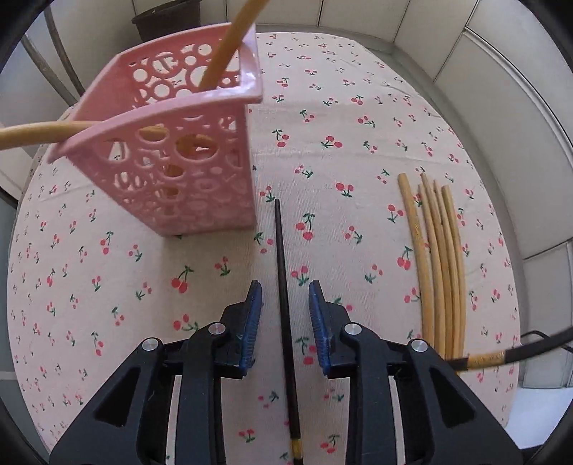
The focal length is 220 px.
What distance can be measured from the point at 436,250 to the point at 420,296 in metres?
0.038

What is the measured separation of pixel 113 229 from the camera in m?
0.131

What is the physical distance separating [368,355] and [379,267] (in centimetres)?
8.6

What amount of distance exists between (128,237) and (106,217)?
3.3 cm

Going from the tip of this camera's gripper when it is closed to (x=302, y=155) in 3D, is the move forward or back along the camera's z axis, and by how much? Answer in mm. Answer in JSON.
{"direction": "forward", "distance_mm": 31}

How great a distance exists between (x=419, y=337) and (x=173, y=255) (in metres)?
0.178

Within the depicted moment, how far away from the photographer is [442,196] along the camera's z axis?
16.2 cm

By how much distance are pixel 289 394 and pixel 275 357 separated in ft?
0.086

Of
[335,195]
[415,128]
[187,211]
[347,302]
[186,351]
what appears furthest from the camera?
[415,128]

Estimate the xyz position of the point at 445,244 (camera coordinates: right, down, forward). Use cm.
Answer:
(12.9, 0.8, 14.6)

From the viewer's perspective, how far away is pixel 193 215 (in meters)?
0.111

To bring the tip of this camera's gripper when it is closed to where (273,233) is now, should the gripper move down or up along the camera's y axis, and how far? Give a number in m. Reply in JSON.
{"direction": "up", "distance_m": 0.035}

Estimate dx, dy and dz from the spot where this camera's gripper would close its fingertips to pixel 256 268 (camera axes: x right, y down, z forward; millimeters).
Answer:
(-18, -14, 2)

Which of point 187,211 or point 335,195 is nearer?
point 187,211

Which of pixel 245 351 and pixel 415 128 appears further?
pixel 415 128

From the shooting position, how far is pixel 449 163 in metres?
0.181

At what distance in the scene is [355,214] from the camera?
0.149 metres

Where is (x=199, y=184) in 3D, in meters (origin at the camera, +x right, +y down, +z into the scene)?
(-0.036, -0.021, 0.085)

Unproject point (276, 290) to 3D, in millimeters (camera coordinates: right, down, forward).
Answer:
(-6, 34, 129)

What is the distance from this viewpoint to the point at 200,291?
0.125m

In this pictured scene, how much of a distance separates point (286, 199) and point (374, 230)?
0.064 metres

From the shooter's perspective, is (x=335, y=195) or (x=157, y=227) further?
(x=335, y=195)

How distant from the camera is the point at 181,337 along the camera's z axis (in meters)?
0.113

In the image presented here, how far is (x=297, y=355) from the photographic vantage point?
0.116m

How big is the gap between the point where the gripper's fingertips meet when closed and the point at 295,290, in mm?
6

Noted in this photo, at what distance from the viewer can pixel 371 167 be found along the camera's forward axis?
0.164 metres

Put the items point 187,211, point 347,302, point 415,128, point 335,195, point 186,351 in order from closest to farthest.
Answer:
1. point 186,351
2. point 187,211
3. point 347,302
4. point 335,195
5. point 415,128
